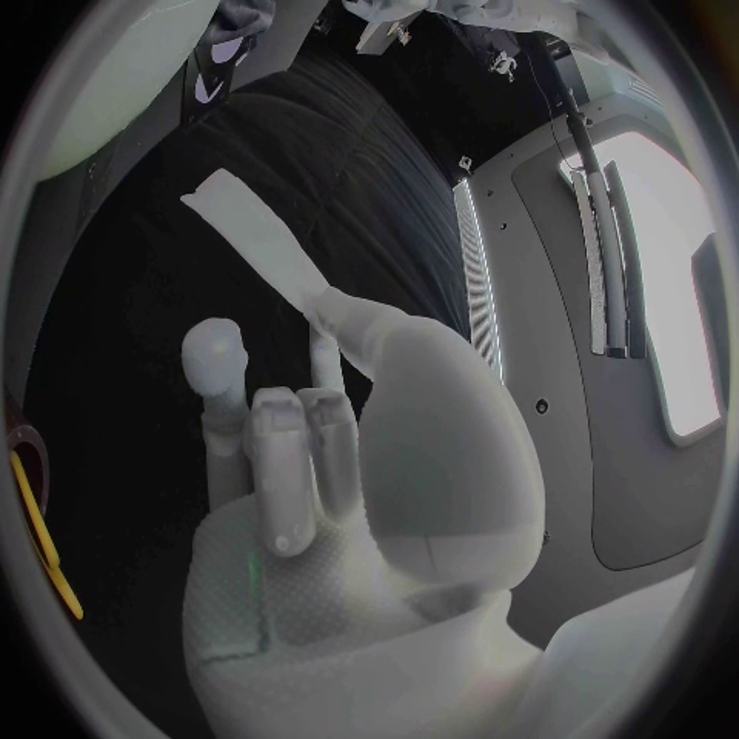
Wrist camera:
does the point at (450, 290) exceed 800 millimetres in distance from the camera Yes.
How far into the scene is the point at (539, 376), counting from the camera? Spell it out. One thousand six millimetres.
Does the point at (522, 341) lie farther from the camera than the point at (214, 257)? Yes.
